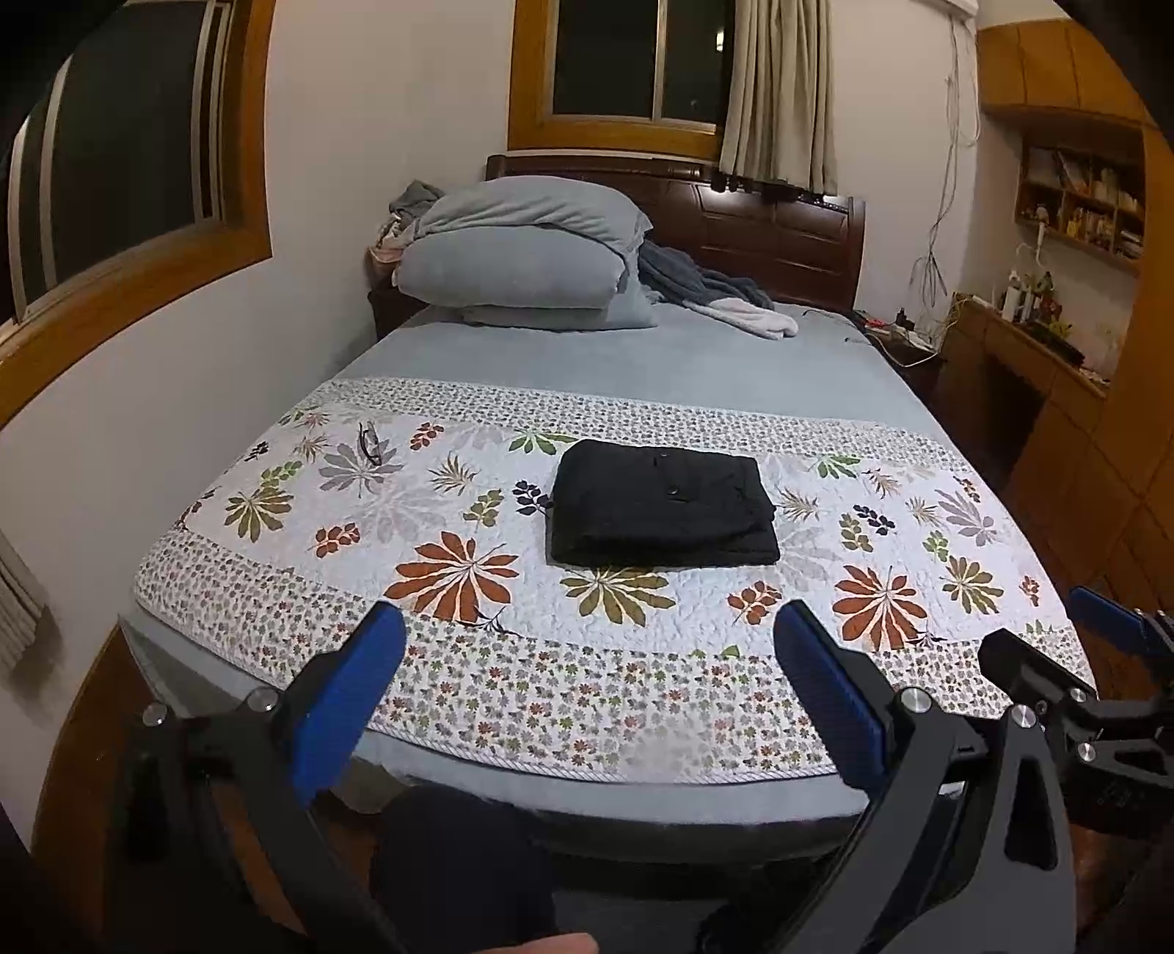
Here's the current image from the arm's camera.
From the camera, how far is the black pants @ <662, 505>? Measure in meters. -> 0.646 m
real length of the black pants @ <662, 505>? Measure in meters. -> 0.349 m
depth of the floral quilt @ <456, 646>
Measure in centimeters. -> 50.3 cm
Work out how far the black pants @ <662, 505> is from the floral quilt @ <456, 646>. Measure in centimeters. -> 34.3 cm
